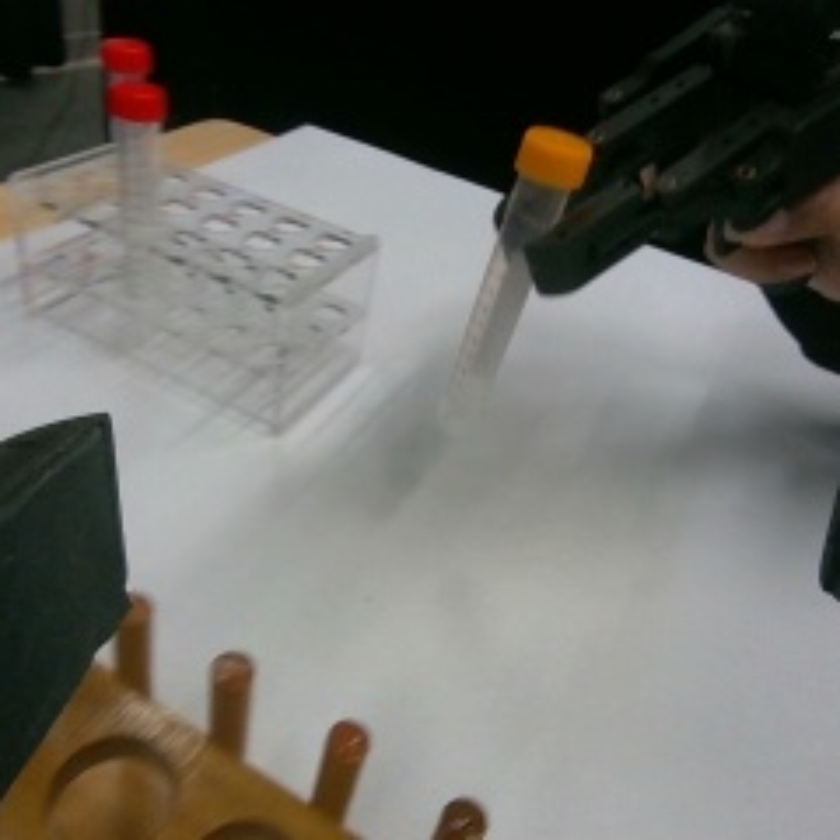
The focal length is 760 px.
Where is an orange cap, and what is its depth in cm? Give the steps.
Location: (554, 159)
Edge pixels: (523, 147), (587, 168)
Size in pixels = sqrt((587 - 523)^2 + (168 - 147)^2) = 67 px
Physical size: about 1.9 cm
Distance = focal length * physical size / size in pixels = 760 * 1.9 / 67 = 21.6 cm
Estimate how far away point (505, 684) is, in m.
0.269
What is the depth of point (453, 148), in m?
1.097
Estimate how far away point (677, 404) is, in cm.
43.0
